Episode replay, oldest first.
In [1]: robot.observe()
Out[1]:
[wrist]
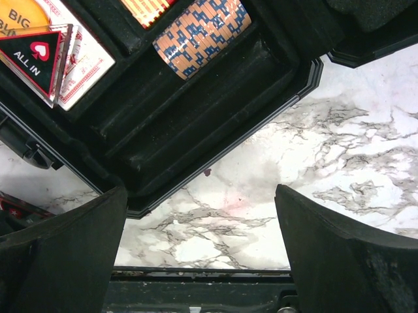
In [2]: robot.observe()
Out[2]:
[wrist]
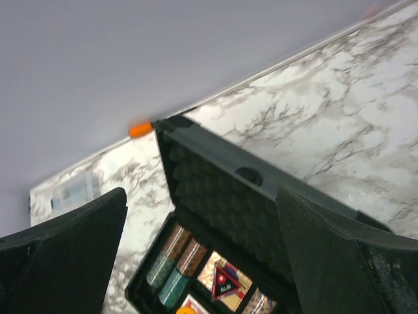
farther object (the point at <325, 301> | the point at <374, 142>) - the point at <374, 142>
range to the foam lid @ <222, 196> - 38.6cm
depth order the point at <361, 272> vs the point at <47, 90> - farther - the point at <47, 90>
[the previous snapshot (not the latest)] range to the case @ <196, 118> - 24.5cm
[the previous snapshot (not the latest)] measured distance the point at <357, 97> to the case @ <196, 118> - 15.7cm
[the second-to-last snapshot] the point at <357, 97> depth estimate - 24.4cm
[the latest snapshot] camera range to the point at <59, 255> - 8.2cm
